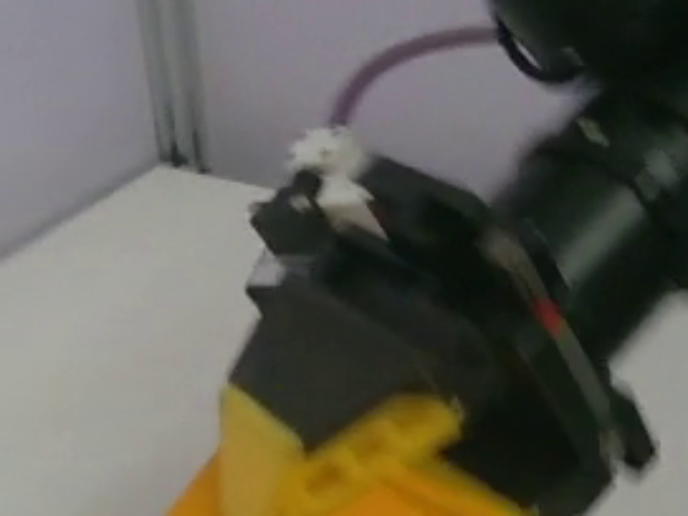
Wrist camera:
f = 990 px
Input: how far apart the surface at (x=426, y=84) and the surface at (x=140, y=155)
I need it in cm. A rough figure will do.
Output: approximately 27 cm
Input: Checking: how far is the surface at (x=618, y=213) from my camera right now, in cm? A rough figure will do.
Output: approximately 25 cm
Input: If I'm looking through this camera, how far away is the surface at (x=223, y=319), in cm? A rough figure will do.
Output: approximately 64 cm
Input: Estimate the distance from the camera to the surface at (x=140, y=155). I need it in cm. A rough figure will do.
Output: approximately 88 cm
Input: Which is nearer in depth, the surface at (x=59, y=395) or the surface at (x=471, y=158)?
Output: the surface at (x=59, y=395)
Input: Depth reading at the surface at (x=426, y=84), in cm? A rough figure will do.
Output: approximately 76 cm
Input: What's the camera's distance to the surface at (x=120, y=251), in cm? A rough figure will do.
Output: approximately 72 cm
